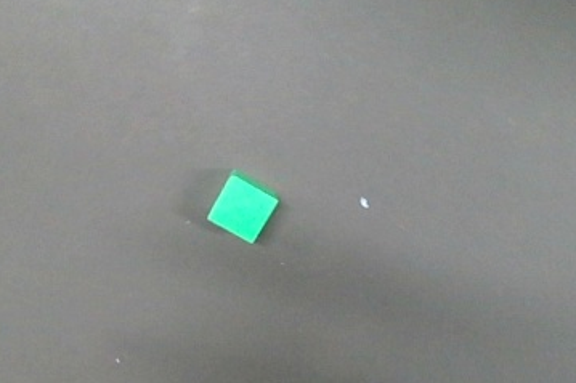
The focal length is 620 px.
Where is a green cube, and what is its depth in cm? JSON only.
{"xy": [243, 207], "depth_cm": 44.1}
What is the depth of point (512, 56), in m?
0.418
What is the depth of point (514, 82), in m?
0.423
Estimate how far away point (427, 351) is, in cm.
48.1
